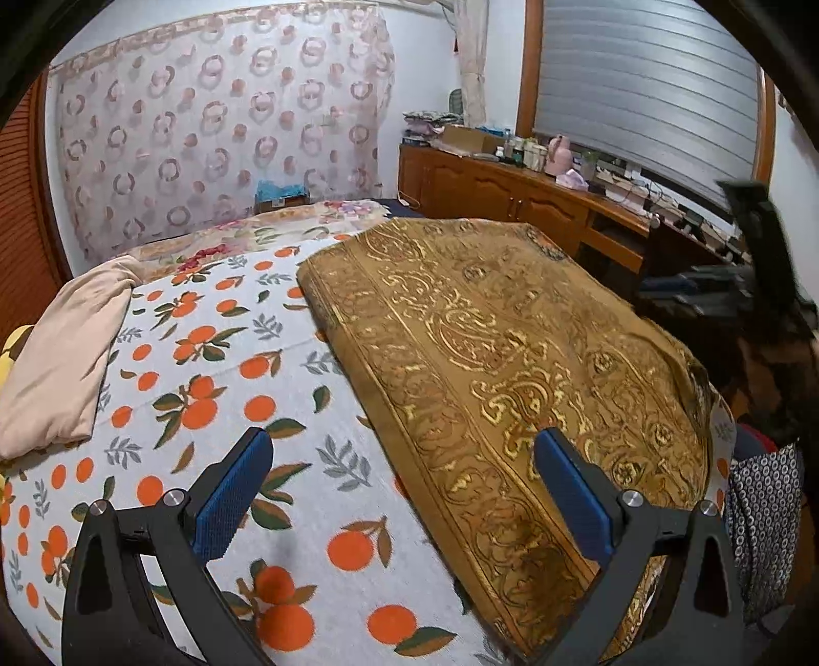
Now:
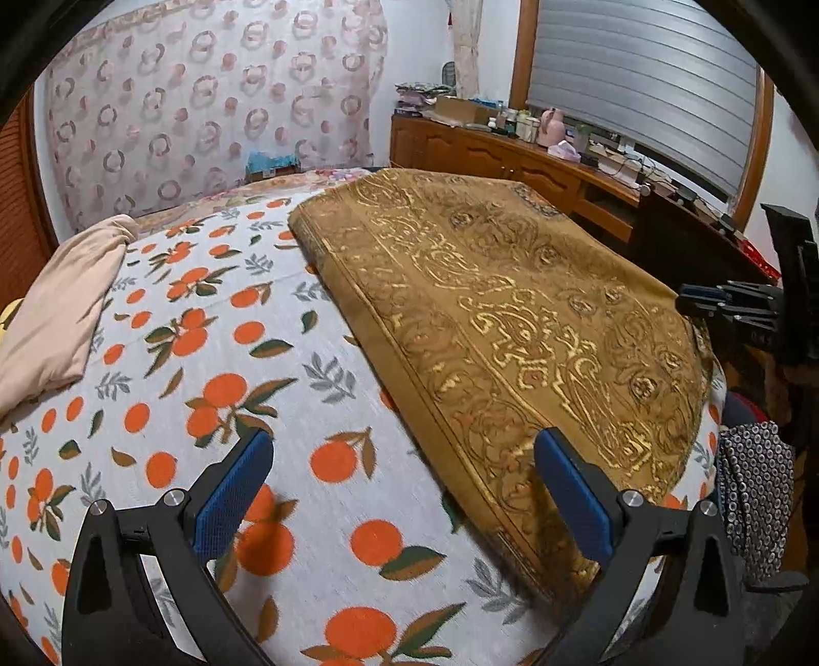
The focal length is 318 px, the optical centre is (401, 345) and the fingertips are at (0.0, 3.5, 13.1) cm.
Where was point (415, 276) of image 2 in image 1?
[429, 350]
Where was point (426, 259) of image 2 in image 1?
[440, 324]
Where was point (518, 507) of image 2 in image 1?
[518, 602]
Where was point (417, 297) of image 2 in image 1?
[431, 381]
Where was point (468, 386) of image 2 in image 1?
[478, 485]
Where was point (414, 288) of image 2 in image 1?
[428, 367]
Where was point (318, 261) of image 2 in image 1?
[328, 330]
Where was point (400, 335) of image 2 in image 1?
[412, 429]
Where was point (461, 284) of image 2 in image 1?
[476, 360]
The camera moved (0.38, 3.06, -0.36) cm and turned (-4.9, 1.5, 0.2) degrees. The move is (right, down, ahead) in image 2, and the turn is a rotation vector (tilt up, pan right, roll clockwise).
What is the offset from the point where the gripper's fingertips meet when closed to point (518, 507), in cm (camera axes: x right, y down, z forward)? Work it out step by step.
In image 1: (518, 602)
Lens distortion: too large to triangulate
Depth by eye ≈ 10.4 cm
Right of the camera ≈ 4.5 cm
Down from the camera ≈ 6.2 cm
From the fingertips = (right, down, depth) − fingertips = (4.5, 6.2, 10.4) − (0.0, 3.5, 13.1) = (4.5, 2.7, -2.7) cm
Is that point where the fingertips would close? no
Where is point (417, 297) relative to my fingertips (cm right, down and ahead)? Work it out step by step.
In image 1: (431, 381)
Lens distortion: small
Without the rotation = (431, 381) rotated by (4.9, -1.5, -0.2) degrees = (423, 354)
Shift in y = 354 − 297 = 57 px
Pixels from centre = 354 − 345 = 9 px
Depth = (focal length × move down − pixels from centre × move ahead) ÷ shift = (318 × 3.06 − 9 × (-0.36)) ÷ 57 = (973.08 − (-3.24)) ÷ 57 = 976.32 ÷ 57 = 17.1 cm
Right of the camera = (x − centre x) × depth ÷ focal length = (417 − 401) × 17.1 ÷ 318 = 0.9 cm
Down from the camera = (y − centre y) × depth ÷ focal length = (297 − 345) × 17.1 ÷ 318 = -2.6 cm
From the fingertips = (right, down, depth) − fingertips = (0.9, -2.6, 17.1) − (0.0, 3.5, 13.1) = (0.9, -6.1, 4.0) cm
Is that point where the fingertips would close? no
